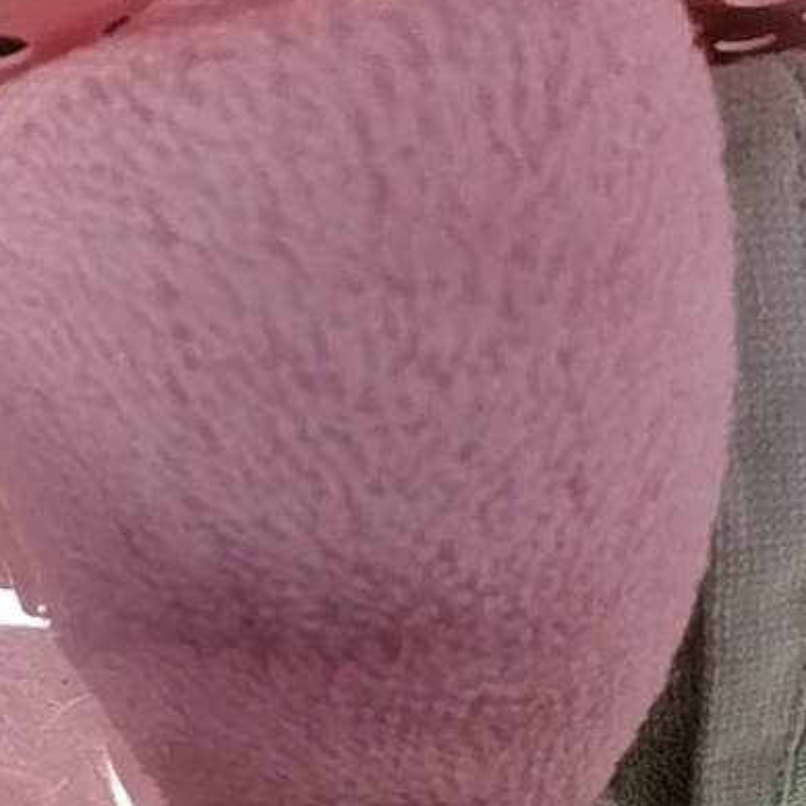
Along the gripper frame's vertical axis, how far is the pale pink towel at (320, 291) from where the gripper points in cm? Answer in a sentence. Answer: I'd say 7.3 centimetres up.
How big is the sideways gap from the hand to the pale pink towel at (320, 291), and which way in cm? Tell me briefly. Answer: Probably 0.5 centimetres left.
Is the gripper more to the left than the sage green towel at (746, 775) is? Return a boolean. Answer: True
